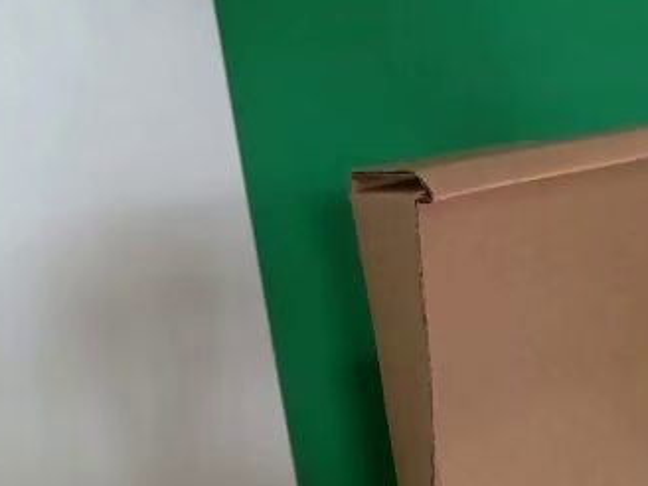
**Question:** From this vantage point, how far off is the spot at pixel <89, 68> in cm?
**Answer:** about 25.2 cm

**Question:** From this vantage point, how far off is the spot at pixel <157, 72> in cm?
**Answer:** about 25.8 cm

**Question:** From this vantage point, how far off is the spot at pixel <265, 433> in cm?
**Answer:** about 24.2 cm

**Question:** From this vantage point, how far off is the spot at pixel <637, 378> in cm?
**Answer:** about 24.6 cm

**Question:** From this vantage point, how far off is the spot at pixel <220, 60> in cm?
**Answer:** about 26.6 cm

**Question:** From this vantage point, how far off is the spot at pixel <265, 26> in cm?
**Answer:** about 27.8 cm

